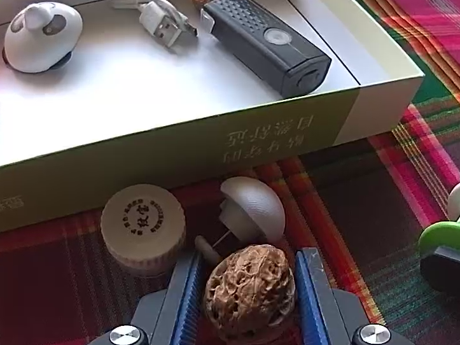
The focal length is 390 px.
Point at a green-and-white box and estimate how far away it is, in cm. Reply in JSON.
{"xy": [135, 111], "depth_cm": 16.4}
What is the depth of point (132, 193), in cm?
12.1
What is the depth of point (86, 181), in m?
0.119
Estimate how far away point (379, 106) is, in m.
0.152
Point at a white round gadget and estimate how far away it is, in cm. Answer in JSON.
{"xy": [142, 220], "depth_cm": 11.6}
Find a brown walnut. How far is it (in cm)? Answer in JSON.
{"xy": [252, 289], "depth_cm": 9.8}
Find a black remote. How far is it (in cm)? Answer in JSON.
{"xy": [266, 44], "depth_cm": 16.7}
